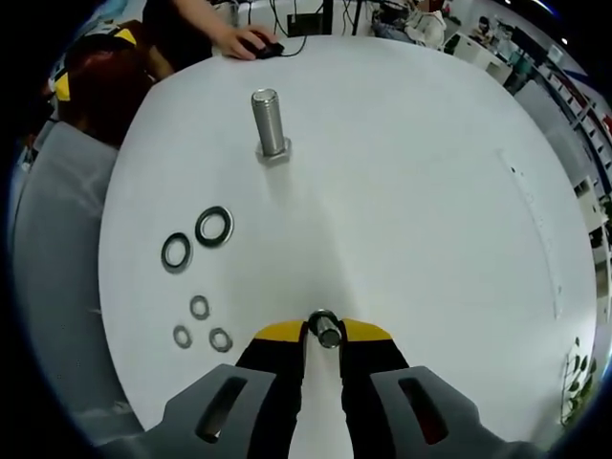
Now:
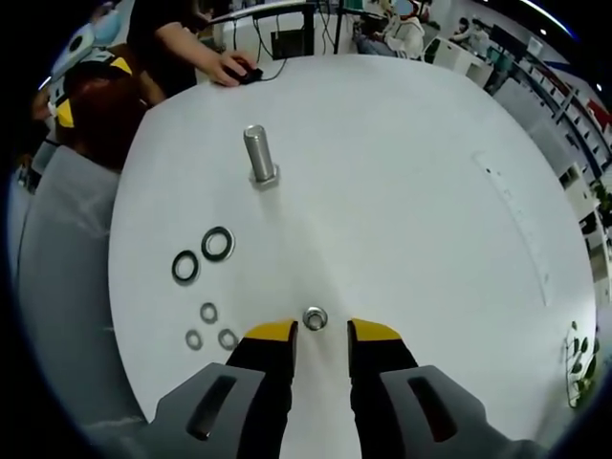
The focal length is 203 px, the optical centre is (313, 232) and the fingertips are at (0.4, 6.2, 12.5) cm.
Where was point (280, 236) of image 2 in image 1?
[288, 220]
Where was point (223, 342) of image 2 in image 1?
[215, 341]
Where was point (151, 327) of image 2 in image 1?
[138, 319]
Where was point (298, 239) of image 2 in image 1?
[309, 225]
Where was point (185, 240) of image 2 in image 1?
[179, 221]
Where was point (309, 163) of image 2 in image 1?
[325, 140]
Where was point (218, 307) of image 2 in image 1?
[210, 301]
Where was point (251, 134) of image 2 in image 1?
[260, 98]
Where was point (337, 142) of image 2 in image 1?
[357, 121]
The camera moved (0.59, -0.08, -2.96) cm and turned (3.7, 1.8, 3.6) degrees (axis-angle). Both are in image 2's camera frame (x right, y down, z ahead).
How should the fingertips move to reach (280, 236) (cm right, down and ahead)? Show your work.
In image 1: (288, 220)
Lens distortion: small
With the camera's turn undone = (288, 220) rotated by (-3.7, -1.8, -3.6) degrees = (281, 235)
Shift in x = 281 - 280 = 1 px, too small to triangulate
Estimated depth ≈ 18.5 cm
Right of the camera = (x - centre x) * depth / focal length = (280 - 313) * 18.5 / 203 = -3.0 cm
Down from the camera = (y - centre y) * depth / focal length = (236 - 232) * 18.5 / 203 = 0.4 cm
From the fingertips = (right, down, depth) - fingertips = (-3.0, 0.4, 18.5) - (0.4, 6.2, 12.5) = (-3.4, -5.8, 6.0) cm
Between the fingers? no
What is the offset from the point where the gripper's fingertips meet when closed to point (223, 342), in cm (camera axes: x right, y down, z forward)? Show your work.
In image 1: (215, 341)
Lens distortion: large, but it has little effect on this depth
With the camera's turn undone = (215, 341) rotated by (-3.7, -1.8, -3.6) degrees = (211, 367)
Shift in y = 367 - 342 = 25 px
Pixels from centre = 367 - 232 = 135 px
Depth = (focal length * move down - pixels from centre * move ahead) / shift = (203 * (-0.08) - 135 * (-2.96)) / 25 = (-16.24 - (-399.6)) / 25 = 383.36 / 25 = 15.3 cm
Right of the camera ≈ -8.1 cm
Down from the camera ≈ 9.9 cm
From the fingertips = (right, down, depth) - fingertips = (-8.1, 9.9, 15.3) - (0.4, 6.2, 12.5) = (-8.5, 3.7, 2.8) cm
Between the fingers? no
